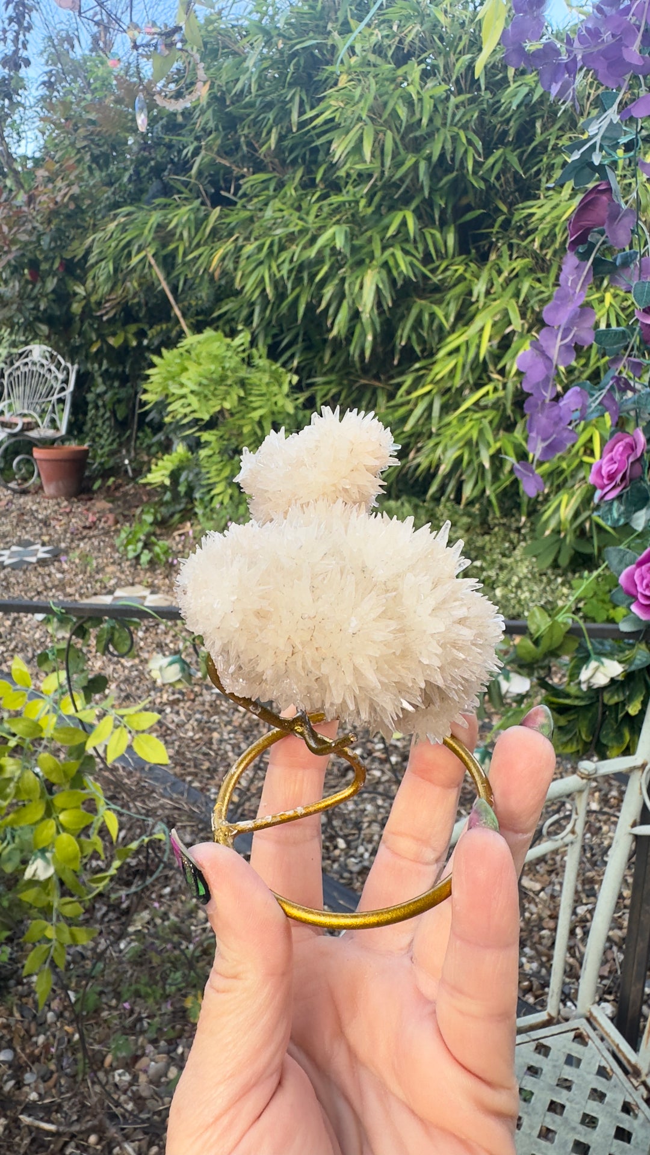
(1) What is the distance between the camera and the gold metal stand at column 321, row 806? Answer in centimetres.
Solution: Close to 26.6 cm.
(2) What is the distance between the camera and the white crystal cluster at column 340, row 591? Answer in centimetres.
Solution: Close to 20.3 cm.
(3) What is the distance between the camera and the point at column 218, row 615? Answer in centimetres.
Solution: Close to 20.5 cm.
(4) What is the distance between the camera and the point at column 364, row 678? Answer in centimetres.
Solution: Close to 20.3 cm.
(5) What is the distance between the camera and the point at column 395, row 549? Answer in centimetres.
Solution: Close to 21.0 cm.
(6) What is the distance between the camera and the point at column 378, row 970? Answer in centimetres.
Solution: Close to 28.2 cm.
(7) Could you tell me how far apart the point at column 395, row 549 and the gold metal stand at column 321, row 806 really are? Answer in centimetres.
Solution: About 9.7 cm, straight-line.
